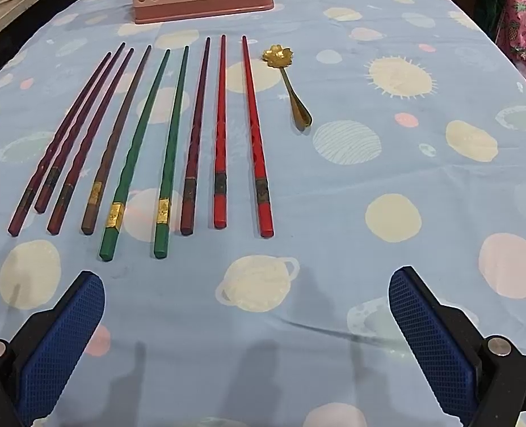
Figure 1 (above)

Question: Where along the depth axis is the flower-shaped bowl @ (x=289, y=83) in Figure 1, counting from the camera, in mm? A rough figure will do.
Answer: Close to 288 millimetres.

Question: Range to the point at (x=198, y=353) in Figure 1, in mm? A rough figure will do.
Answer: 163 millimetres, roughly.

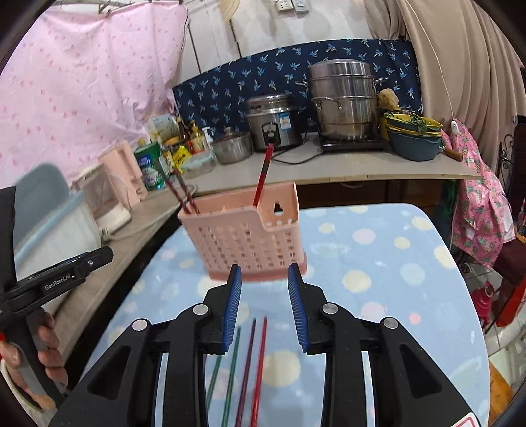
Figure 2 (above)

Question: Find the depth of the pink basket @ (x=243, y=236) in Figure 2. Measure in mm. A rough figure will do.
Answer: Approximately 299 millimetres.

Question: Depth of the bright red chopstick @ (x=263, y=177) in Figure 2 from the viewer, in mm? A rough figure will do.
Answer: That's 273 millimetres.

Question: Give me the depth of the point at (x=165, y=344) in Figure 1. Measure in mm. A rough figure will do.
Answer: Roughly 166 millimetres.

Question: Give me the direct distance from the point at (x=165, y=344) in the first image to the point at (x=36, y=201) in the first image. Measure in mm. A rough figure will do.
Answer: That's roughly 146 millimetres.

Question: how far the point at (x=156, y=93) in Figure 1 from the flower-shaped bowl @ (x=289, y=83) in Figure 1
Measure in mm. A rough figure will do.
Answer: The distance is about 118 millimetres.

